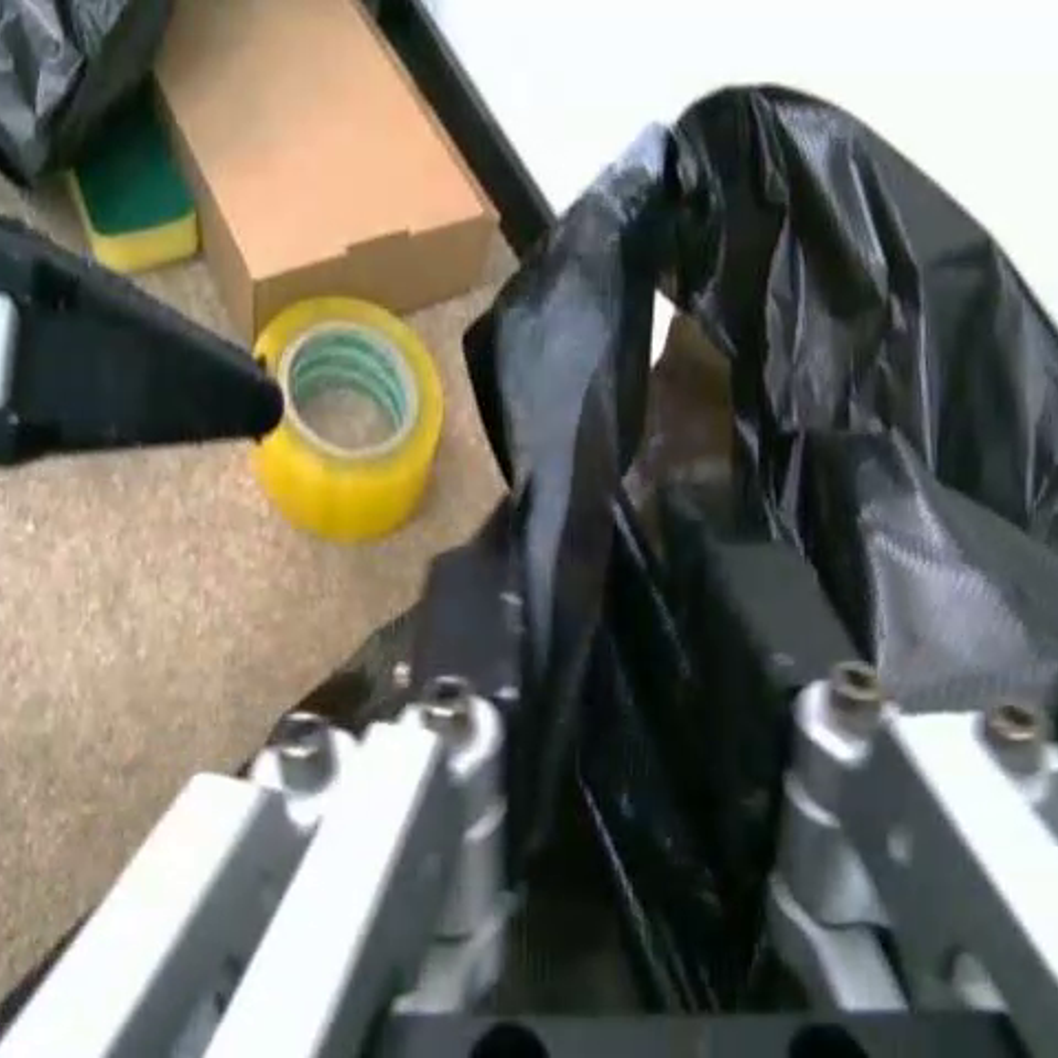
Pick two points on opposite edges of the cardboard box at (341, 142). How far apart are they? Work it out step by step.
Real span ≈ 19.0 cm
Edge pixels: (192, 184), (434, 116)
Span in the image = √((434 − 192)² + (184 − 116)²) = 251 px
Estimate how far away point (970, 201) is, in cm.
34.0
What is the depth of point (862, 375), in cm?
15.7
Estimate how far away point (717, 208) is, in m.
0.157
